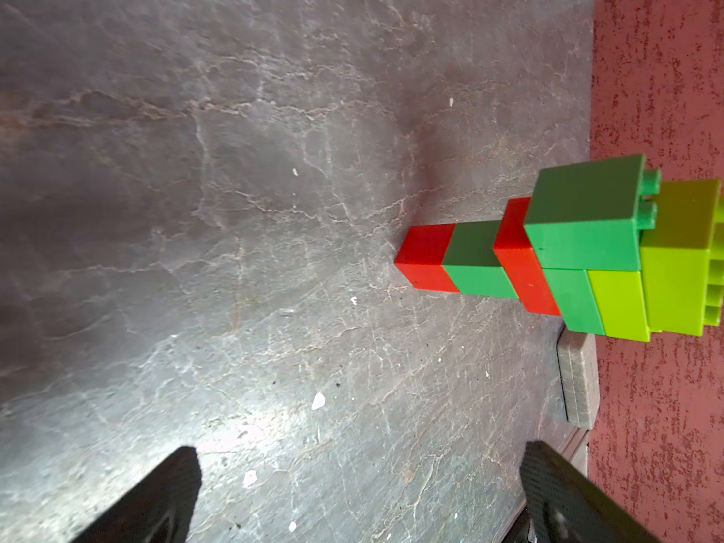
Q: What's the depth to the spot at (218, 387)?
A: ~15.2 cm
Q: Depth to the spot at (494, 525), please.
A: ~36.8 cm
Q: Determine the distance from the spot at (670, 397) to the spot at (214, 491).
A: ~73.6 cm
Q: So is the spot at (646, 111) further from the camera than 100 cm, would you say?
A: no
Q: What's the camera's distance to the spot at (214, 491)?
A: ~15.2 cm
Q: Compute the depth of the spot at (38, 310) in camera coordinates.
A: ~11.0 cm
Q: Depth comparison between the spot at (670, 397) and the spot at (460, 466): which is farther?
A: the spot at (670, 397)
